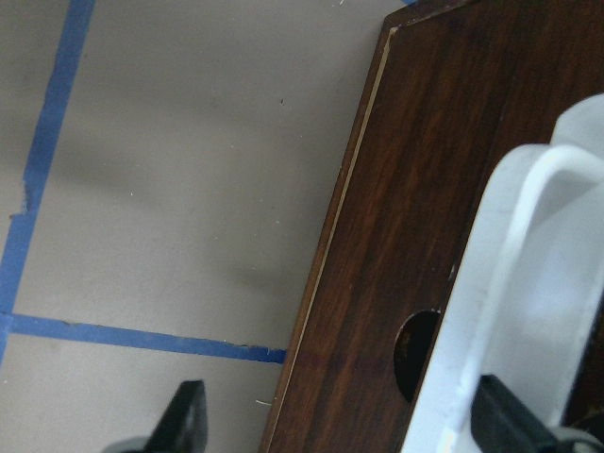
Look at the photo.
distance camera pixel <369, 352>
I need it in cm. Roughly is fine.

roughly 21 centimeters

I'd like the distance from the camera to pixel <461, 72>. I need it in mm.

roughly 199 millimeters

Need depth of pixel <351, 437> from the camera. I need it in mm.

roughly 210 millimeters

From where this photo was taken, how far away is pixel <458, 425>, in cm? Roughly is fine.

roughly 11 centimeters

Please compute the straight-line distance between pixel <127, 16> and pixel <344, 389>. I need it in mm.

roughly 216 millimeters

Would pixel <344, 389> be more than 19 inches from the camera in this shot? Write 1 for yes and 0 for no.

0

